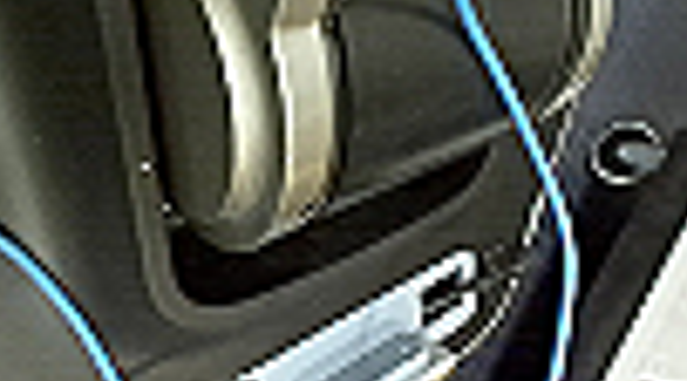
1. Which is farther away in this picture, pixel <425, 350> or pixel <309, 193>?
pixel <425, 350>
2. Estimate the camera's range to pixel <384, 91>.
177 mm
3. pixel <601, 153> or pixel <78, 105> nearer to camera
pixel <78, 105>
4. Pixel <425, 350> is how far from pixel <105, 187>?
202 mm
5. From where this photo was taken, how far away is pixel <105, 187>?
206 mm
6. How far apart are pixel <78, 105> and pixel <601, 153> in real space, point to point?
1227 mm
7. What is the depth value of pixel <30, 336>?
223 mm
8. Pixel <309, 193> from pixel <30, 336>, distance?
125 mm
